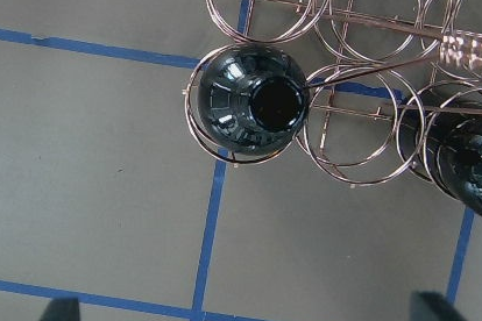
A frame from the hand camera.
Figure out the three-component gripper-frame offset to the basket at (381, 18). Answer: right 14.9 cm / up 10.8 cm / forward 33.7 cm
